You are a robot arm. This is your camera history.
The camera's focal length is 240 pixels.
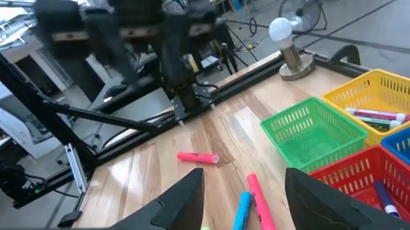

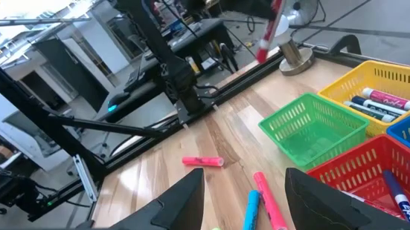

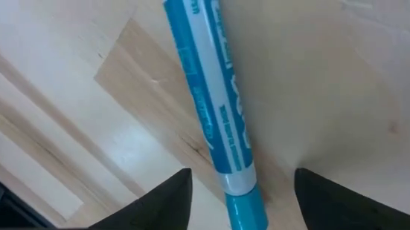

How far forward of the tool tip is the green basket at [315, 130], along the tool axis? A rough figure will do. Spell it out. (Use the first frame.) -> Thirteen inches.
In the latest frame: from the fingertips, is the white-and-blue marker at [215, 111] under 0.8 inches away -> No.
